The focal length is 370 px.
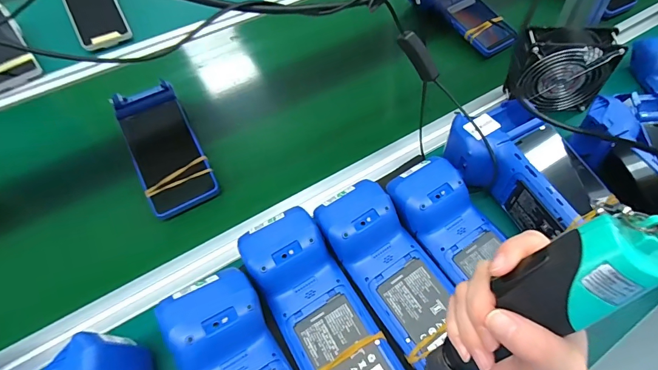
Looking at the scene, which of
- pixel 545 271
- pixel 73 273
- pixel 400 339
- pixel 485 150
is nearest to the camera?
pixel 545 271

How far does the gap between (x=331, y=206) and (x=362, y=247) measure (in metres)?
0.056

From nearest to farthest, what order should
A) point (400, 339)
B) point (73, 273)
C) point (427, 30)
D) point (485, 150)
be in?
1. point (400, 339)
2. point (485, 150)
3. point (427, 30)
4. point (73, 273)

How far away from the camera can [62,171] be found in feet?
3.906

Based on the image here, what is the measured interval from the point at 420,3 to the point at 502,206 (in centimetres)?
41.9

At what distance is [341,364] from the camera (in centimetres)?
35.3

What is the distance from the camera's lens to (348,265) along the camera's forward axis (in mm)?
409

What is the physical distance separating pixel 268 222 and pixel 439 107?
46.5cm

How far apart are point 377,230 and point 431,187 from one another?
3.05 inches

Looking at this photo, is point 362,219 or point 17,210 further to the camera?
point 17,210

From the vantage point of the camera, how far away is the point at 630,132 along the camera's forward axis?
39.4 centimetres

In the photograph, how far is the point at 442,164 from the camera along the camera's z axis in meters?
0.424

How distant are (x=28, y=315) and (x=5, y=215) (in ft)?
1.072

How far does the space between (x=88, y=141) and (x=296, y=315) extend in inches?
43.76

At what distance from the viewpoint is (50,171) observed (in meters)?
1.166

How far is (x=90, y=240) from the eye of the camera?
1306mm

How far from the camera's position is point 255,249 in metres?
0.396

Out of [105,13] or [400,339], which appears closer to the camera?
[400,339]

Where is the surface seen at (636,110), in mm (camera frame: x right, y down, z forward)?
(400, -97, 438)

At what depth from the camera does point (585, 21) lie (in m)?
0.463

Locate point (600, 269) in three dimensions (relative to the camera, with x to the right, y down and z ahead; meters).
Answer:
(0.129, 0.040, 0.166)

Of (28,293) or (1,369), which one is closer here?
(1,369)

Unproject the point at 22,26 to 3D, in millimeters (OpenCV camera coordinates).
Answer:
(-541, -284, 717)
